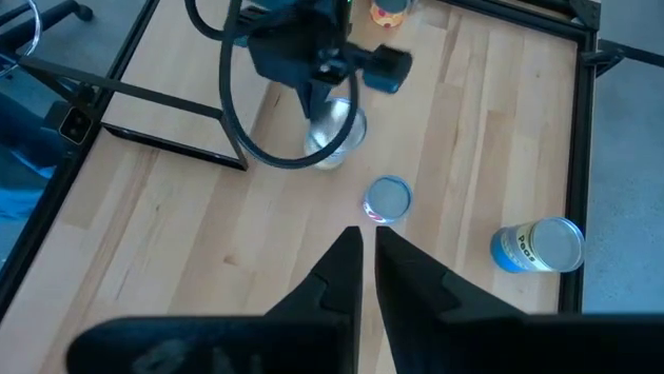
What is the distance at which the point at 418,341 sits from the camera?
0.069 m

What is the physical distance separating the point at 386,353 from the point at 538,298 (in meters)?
0.238

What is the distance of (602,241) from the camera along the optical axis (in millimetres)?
1437

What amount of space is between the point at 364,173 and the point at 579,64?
445 millimetres

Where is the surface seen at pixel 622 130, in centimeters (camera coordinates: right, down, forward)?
(135.5, -26.5, 158.7)

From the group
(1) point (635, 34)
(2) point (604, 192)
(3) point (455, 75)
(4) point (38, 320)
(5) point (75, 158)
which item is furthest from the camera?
(1) point (635, 34)

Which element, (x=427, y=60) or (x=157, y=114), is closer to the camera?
(x=157, y=114)

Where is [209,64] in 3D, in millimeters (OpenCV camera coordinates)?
(-178, -177, 492)

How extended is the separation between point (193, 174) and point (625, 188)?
181.5cm

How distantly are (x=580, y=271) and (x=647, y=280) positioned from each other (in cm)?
133.6

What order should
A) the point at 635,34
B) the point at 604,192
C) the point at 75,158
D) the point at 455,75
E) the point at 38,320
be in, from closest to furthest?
the point at 38,320 < the point at 75,158 < the point at 455,75 < the point at 604,192 < the point at 635,34

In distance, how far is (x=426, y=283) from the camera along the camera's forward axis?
0.226 feet

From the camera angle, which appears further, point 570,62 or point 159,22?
point 570,62

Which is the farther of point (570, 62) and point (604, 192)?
point (604, 192)

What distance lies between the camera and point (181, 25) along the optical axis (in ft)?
1.649

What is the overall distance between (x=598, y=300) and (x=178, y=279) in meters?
1.605

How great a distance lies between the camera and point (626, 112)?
1.616 m

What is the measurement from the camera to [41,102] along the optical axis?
126.5 centimetres

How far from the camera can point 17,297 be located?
43.3cm

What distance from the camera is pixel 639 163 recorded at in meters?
1.549

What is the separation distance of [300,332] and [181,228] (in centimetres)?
48.7

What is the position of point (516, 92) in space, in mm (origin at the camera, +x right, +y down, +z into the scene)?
(317, -163, 585)

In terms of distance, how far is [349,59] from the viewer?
309mm
